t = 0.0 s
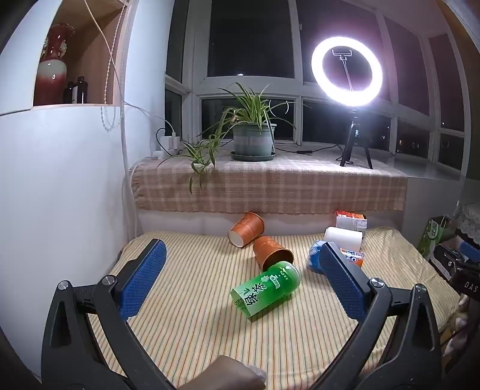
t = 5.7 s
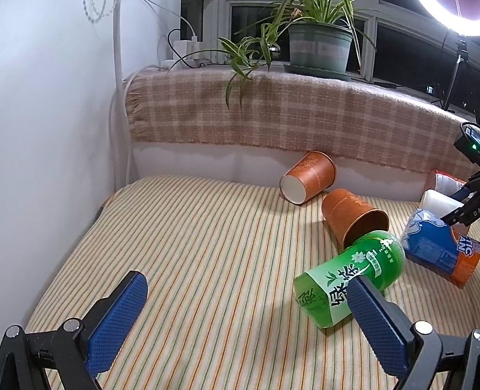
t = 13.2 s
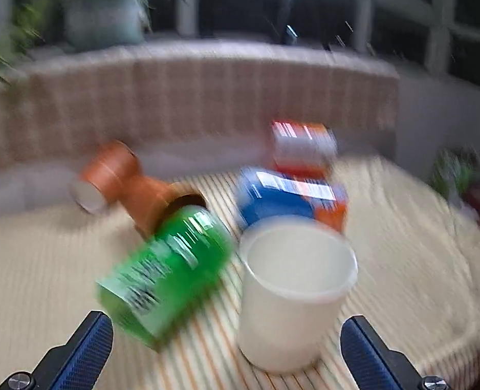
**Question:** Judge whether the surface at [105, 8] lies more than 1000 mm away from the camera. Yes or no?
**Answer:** No.

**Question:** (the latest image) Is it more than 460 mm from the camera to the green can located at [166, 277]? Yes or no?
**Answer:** No.

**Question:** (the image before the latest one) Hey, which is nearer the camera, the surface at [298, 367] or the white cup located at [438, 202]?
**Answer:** The surface at [298, 367].

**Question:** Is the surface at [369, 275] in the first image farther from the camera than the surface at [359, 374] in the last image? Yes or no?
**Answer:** Yes.

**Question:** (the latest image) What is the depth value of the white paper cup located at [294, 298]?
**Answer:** 160 mm.

